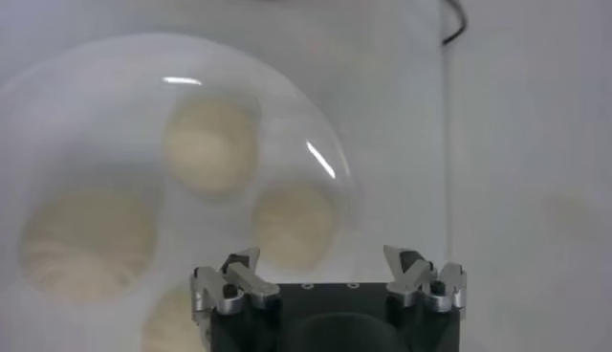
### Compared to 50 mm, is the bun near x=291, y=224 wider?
yes

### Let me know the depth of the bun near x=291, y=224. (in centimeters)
30.9 cm

